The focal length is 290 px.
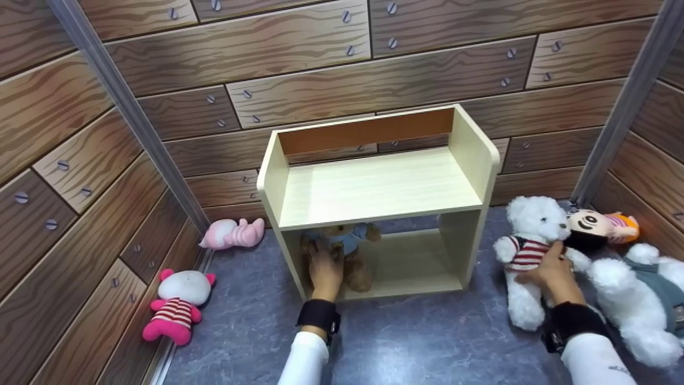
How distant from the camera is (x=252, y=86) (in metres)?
0.70

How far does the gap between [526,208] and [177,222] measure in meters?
0.94

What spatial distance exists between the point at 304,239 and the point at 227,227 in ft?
1.05

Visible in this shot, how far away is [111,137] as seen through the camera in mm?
680

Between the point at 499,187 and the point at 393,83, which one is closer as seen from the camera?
the point at 393,83

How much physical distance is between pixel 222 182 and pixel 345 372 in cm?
59.9

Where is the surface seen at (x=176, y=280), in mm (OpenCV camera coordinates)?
(-410, 250, 768)

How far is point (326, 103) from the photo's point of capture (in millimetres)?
723

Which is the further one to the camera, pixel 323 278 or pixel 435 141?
pixel 435 141

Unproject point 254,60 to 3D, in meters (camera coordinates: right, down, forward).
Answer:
(-0.174, -0.284, 0.657)

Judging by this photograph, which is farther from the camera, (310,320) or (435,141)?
(435,141)

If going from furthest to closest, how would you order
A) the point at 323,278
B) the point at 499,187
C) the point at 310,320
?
the point at 499,187
the point at 323,278
the point at 310,320

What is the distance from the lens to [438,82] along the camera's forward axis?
67.9 cm

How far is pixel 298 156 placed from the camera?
83.3 centimetres

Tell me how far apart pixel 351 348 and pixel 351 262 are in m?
0.20

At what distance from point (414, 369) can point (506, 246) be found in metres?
0.34

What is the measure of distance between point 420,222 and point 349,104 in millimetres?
427

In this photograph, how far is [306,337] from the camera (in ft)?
1.76

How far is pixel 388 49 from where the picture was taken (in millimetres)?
638

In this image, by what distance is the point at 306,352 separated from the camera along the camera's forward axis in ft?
1.70

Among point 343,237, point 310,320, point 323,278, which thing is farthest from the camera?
point 343,237

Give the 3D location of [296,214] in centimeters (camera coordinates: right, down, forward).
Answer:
(-6.9, 5.7, 57.8)

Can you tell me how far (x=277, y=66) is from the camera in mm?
665
